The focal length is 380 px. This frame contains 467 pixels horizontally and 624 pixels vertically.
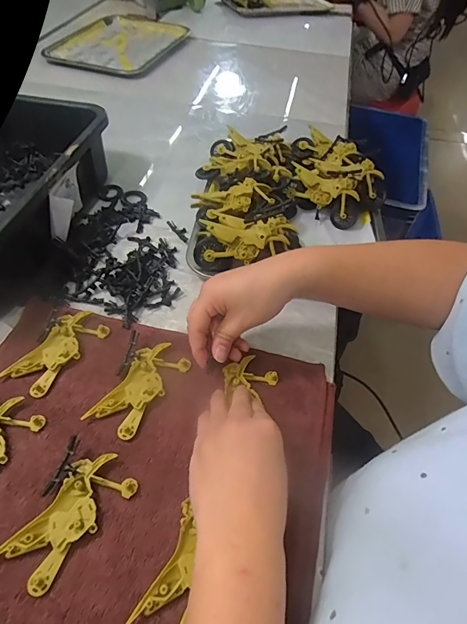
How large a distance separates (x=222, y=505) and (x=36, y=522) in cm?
16.1

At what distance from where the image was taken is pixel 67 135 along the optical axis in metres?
0.604

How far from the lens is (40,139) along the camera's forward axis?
0.624m

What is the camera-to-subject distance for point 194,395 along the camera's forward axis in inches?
15.04

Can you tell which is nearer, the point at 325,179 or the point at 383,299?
the point at 383,299

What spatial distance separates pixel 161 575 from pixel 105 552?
48mm

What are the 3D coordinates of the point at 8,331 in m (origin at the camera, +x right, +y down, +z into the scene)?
(-0.249, 0.021, 0.424)

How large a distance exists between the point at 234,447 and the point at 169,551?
10.9cm

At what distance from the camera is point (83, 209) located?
1.835 ft

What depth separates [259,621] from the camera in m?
0.204

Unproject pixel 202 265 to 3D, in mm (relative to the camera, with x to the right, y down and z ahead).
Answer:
(-38, -58, 472)

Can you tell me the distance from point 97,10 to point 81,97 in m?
0.771

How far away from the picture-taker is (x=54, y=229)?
1.567 feet

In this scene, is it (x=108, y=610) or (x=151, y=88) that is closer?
(x=108, y=610)

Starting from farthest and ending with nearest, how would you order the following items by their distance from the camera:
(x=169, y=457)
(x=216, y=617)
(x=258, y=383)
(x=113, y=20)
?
(x=113, y=20) → (x=258, y=383) → (x=169, y=457) → (x=216, y=617)

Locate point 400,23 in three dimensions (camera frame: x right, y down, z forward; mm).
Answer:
(597, -1030, 1366)

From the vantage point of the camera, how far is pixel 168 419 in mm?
367

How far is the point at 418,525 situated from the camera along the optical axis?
22.2cm

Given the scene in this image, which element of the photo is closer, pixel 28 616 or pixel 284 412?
pixel 28 616

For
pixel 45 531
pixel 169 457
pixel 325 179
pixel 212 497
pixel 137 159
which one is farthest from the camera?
pixel 137 159

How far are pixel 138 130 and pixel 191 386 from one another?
0.570m

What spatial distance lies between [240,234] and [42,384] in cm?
26.6

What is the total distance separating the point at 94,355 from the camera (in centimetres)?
40.4
